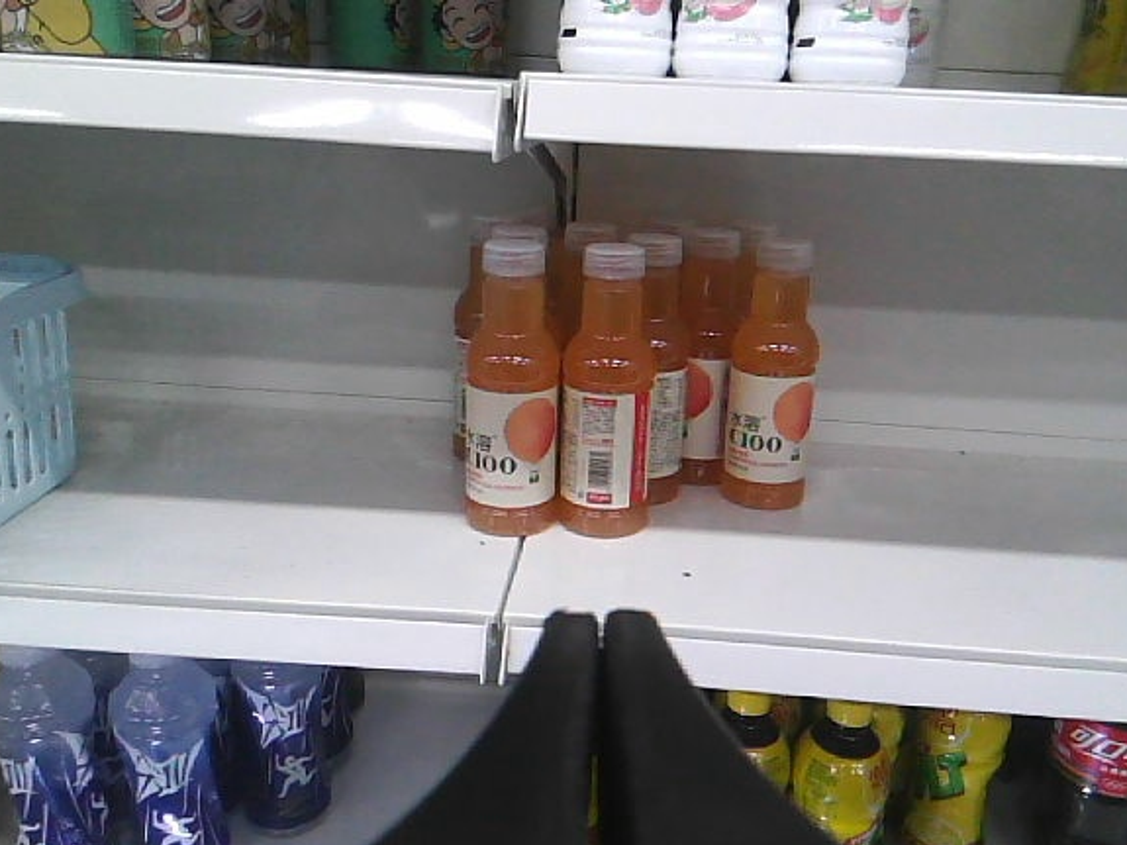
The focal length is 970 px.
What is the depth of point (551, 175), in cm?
80.2
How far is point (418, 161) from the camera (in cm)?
81.5
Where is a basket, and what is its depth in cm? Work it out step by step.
Location: (26, 436)
Edges: (30, 255), (30, 502)
Apparent size = 502 − 255 = 247 px
True size ≈ 17.5 cm
Depth = focal length × true size ÷ apparent size = 970 × 17.5 ÷ 247 = 68.7 cm
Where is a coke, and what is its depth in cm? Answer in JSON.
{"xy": [1102, 769], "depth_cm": 72.6}
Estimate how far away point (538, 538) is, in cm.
66.8
